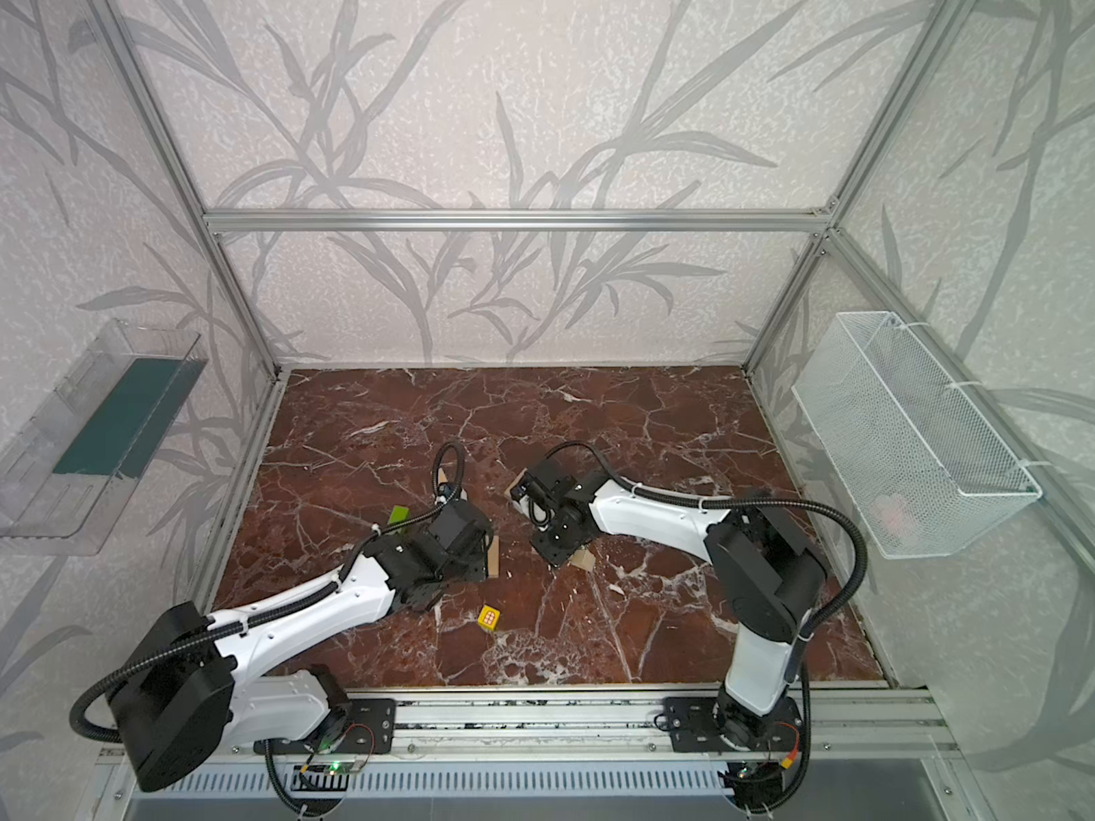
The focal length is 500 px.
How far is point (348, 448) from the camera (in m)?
1.093
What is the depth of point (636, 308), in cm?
116.4
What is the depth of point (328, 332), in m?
1.202
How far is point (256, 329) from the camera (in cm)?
116.0
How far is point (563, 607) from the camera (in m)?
0.870
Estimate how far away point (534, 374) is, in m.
1.233
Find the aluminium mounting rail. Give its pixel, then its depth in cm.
(419, 728), 76.4 cm
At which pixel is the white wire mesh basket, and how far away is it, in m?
(922, 465), 0.646 m
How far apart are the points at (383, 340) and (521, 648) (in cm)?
75.6
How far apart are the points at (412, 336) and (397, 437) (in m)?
0.264
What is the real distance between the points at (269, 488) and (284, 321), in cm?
39.8
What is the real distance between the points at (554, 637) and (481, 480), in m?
0.333
